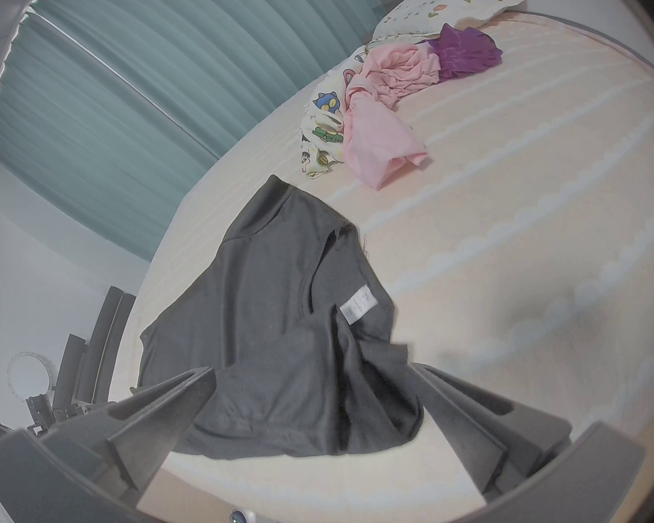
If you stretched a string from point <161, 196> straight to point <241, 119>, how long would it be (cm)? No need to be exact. About 105cm.
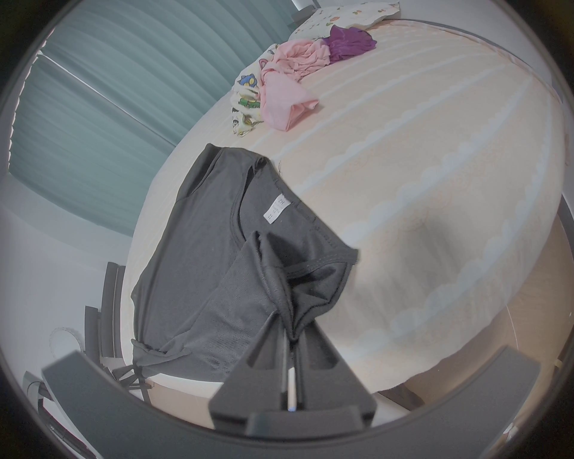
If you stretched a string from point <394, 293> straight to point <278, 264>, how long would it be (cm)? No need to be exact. About 9cm.
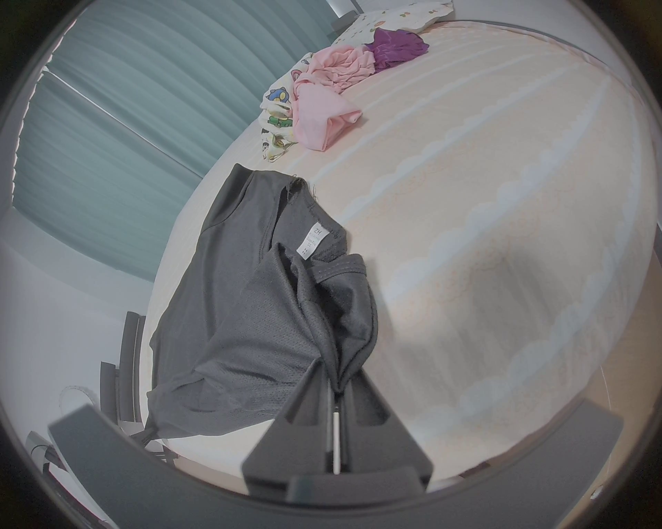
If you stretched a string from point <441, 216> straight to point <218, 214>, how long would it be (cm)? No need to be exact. About 33cm.
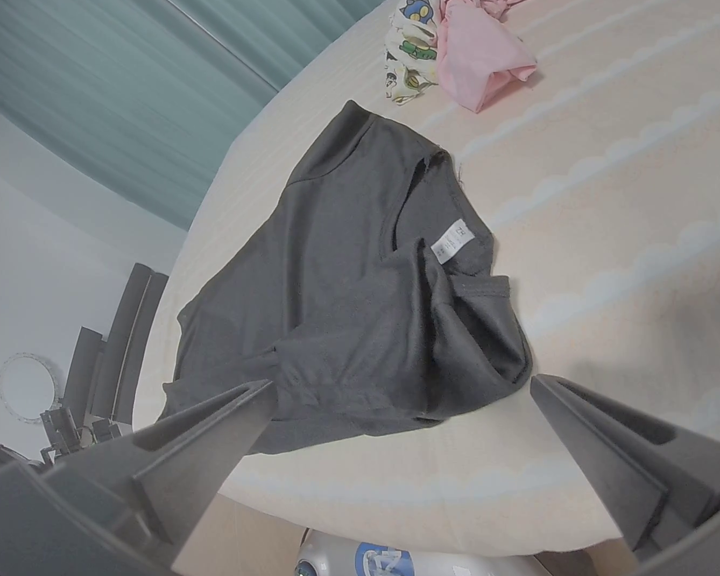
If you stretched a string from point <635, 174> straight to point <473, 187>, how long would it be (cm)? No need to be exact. About 11cm.
